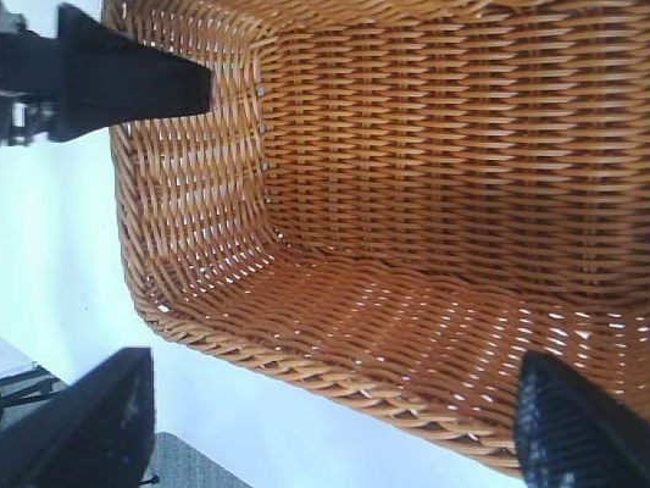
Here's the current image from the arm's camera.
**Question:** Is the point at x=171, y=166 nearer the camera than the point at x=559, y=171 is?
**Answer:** No

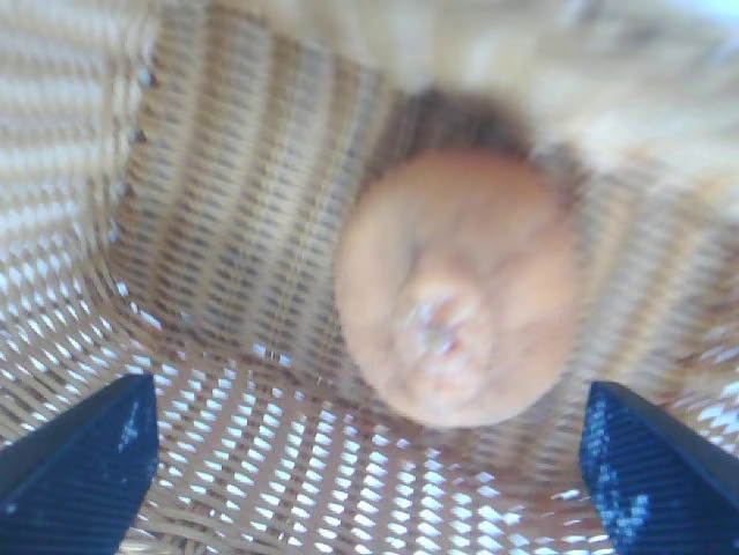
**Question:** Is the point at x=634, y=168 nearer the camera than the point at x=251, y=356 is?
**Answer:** Yes

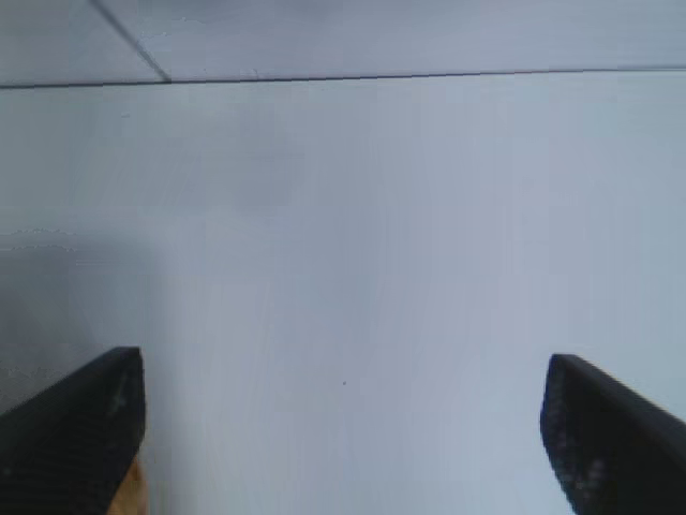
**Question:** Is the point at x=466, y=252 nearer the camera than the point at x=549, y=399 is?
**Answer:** No

